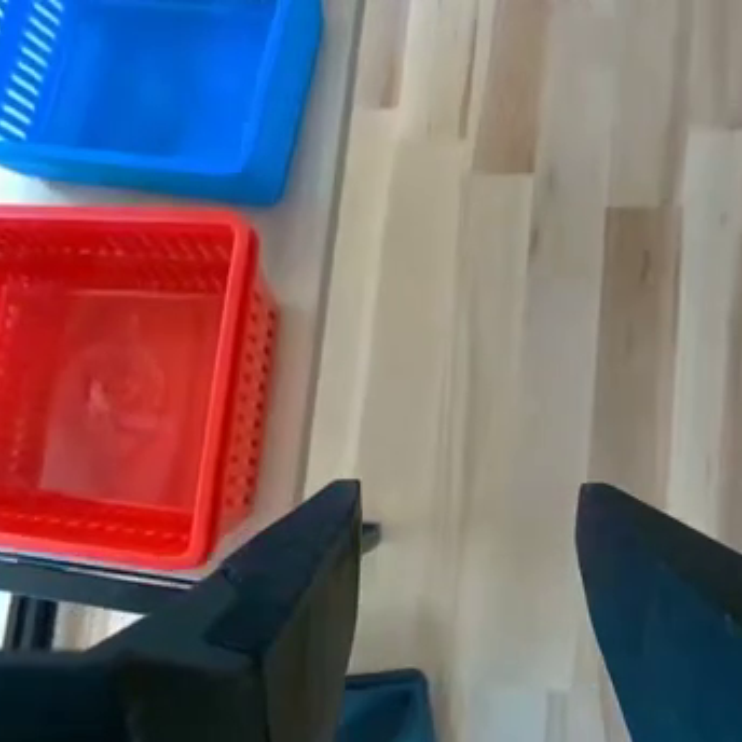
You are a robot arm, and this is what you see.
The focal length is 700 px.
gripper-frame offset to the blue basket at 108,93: Left: 15.5 cm / up: 7.7 cm / forward: 25.3 cm
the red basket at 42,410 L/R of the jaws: Left
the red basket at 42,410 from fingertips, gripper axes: Left: 17.1 cm / down: 5.2 cm / forward: 17.8 cm
